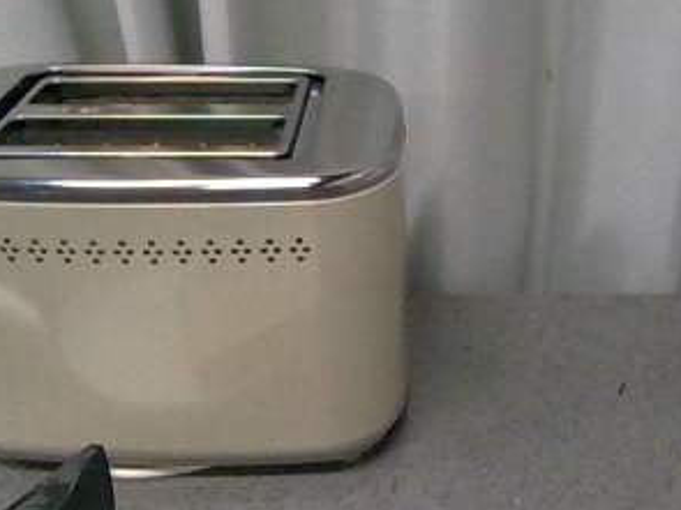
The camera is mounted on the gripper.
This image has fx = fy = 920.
Q1. How much further away from here is the point at [340, 5] than the point at [100, 301] (millimetres)? Answer in JSON.
A1. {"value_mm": 181}

Q2. Compute the depth of the point at [358, 381] in camera coordinates. Use millimetres. Answer in JSON.
A2. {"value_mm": 472}

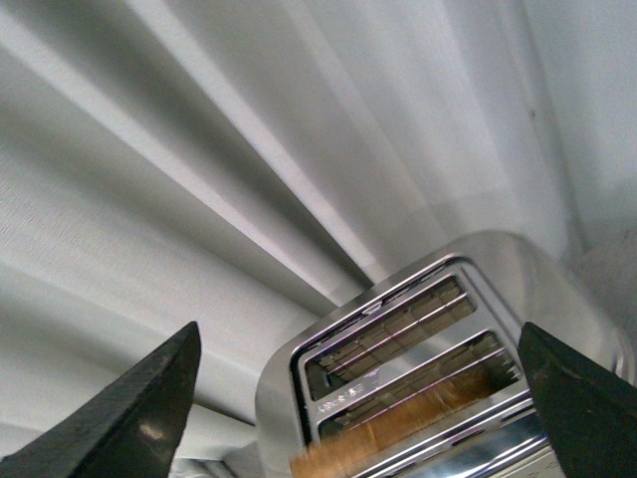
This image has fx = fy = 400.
Q3. How much further away from here is the point at [320, 70] than the bread at [419, 418] (millimetres)? Answer in JSON.
A3. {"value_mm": 70}

Q4. Compute the depth of the point at [589, 79] in camera coordinates. Use millimetres. Answer in JSON.
A4. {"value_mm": 339}

